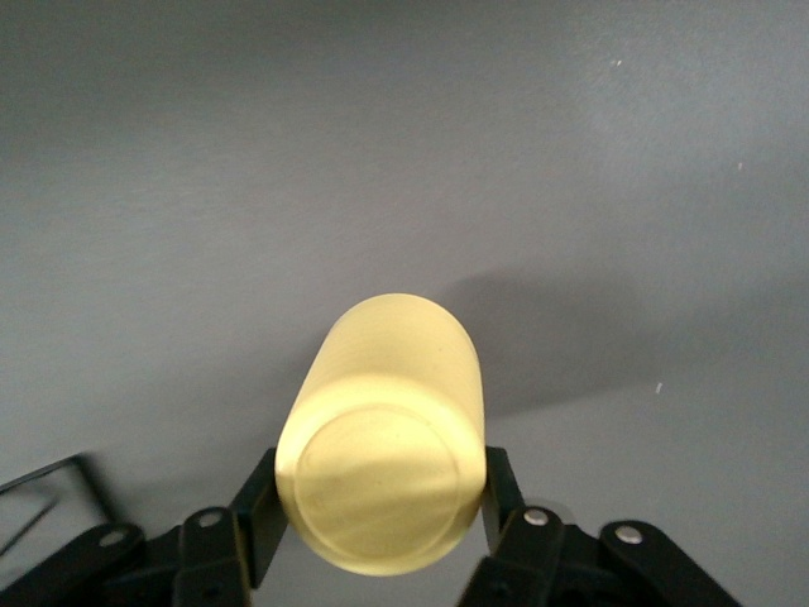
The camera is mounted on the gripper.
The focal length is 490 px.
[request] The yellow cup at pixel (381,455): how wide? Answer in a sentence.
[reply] The estimated width of the yellow cup at pixel (381,455) is 2.2 in.
